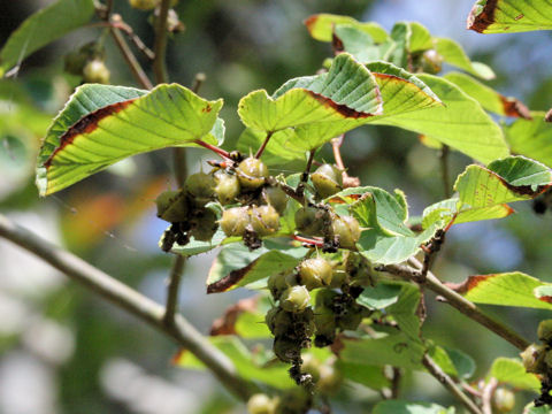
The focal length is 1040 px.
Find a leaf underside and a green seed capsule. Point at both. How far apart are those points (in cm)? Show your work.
Leaf underside: pixel (120, 130), depth ≈ 27.1 cm
Green seed capsule: pixel (327, 181), depth ≈ 29.0 cm
Offset across the image ≈ 5.6 cm
Depth offset = 29.0 − 27.1 = 1.9 cm
Total distance = √(offset across the image² + depth offset²) = √(5.6² + 1.9²) = 5.9 cm
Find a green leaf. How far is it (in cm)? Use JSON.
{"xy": [330, 106], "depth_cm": 27.0}
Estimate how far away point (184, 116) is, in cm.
27.3
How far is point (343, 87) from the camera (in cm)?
27.3
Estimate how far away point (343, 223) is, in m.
0.289
